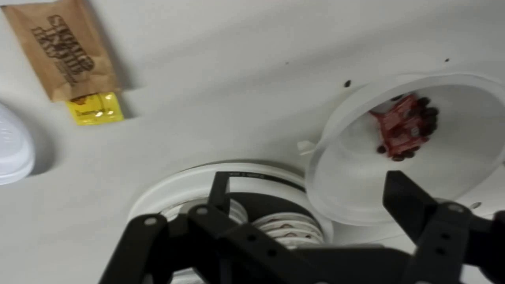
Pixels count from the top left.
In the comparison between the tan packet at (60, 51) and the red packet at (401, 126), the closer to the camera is the tan packet.
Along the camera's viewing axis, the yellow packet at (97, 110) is eight inches out.
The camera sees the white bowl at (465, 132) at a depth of ten inches.
